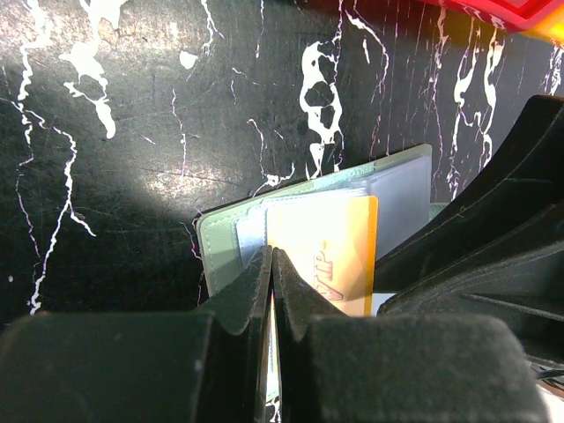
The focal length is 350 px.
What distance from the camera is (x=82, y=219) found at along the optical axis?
4.21 inches

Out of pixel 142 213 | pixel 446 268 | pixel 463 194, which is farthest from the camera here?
pixel 463 194

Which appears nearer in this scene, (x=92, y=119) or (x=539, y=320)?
(x=92, y=119)

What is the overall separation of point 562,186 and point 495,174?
0.030 metres

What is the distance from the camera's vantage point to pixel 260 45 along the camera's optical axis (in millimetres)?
128

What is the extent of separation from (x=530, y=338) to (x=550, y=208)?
6.0 cm

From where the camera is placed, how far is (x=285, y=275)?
106 millimetres

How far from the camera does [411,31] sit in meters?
0.178

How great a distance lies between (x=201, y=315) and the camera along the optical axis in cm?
3.4

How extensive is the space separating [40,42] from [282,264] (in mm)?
93

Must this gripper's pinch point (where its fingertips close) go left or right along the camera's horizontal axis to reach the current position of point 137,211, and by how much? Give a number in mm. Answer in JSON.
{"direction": "left", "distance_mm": 45}

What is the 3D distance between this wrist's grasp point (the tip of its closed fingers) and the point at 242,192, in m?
0.031

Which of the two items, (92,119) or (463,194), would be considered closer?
(92,119)

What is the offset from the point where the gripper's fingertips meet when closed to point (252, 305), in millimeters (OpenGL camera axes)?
(-4, -4, 66)

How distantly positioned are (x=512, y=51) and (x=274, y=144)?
22.8 centimetres

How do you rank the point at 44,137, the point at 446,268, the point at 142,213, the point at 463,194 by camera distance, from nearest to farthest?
the point at 44,137 → the point at 142,213 → the point at 446,268 → the point at 463,194

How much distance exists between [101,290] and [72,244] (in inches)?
0.76

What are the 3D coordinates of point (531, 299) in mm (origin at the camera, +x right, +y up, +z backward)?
(106, -35, -141)

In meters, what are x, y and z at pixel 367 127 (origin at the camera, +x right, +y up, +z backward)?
(0.047, 0.045, -0.177)

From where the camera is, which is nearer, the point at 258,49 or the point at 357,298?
the point at 258,49

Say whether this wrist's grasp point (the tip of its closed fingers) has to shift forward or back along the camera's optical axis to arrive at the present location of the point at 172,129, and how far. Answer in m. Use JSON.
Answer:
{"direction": "back", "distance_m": 0.033}

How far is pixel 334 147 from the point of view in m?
0.166

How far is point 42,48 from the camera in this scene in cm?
9.0

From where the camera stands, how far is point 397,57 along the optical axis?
0.580 ft

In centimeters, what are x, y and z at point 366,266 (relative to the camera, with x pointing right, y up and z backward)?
(4.4, -2.5, -16.6)

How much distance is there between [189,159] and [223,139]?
0.015 meters

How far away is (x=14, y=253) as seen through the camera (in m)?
0.098
